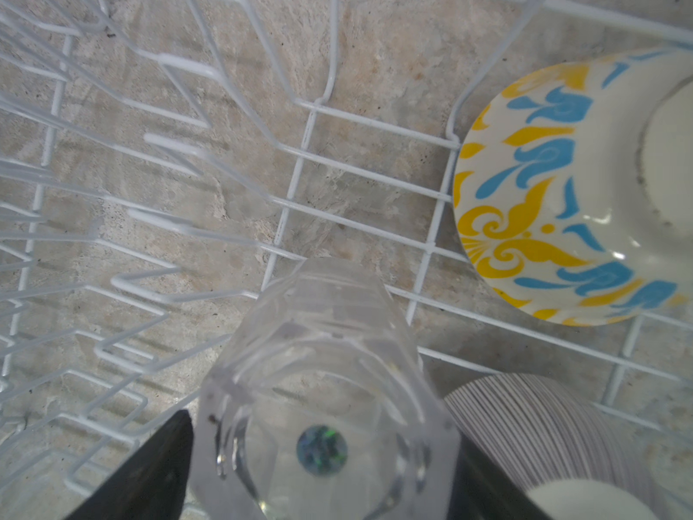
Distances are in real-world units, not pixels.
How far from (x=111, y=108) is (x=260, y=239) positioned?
0.127 m

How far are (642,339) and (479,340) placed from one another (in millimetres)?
91

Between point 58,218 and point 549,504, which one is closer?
point 549,504

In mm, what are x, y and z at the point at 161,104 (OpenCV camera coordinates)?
(-119, -94, 173)

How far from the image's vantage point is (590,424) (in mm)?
140

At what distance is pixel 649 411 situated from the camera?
199 mm

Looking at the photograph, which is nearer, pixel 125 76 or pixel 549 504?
pixel 549 504

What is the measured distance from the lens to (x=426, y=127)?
0.183 meters

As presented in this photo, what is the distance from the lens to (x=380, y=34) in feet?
0.586

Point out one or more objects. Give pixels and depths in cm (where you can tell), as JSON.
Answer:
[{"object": "upturned clear glass cup", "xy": [319, 360]}, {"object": "yellow-blue bowl", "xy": [545, 202], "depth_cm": 12.2}]

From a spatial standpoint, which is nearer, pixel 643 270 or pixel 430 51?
pixel 643 270

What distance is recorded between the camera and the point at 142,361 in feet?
0.593

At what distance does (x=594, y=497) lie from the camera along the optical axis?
0.401ft

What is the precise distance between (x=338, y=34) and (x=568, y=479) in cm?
23.1

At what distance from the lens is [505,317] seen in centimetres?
19.1

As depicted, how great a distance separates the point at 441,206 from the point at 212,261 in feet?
0.460

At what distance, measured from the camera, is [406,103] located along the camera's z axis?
0.182 metres

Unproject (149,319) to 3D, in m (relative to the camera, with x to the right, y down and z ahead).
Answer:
(-0.133, 0.037, 0.180)
